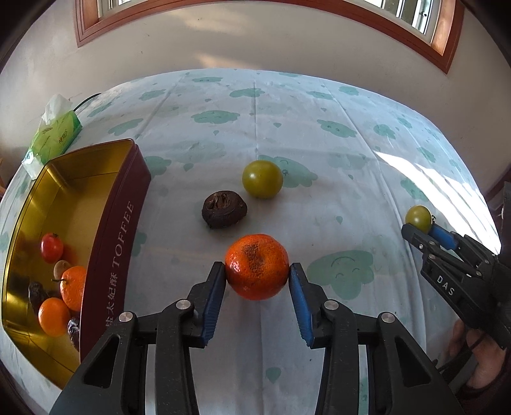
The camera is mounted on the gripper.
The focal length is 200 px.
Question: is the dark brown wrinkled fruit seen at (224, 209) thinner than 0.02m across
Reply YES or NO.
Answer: NO.

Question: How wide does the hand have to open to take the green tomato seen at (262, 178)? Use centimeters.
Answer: 3.7

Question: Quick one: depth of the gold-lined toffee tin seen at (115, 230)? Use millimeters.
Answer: 125

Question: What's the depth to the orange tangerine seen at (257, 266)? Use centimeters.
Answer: 10.7

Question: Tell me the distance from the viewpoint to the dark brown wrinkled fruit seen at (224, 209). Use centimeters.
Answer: 15.6

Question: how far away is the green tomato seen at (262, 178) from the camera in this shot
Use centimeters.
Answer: 16.4

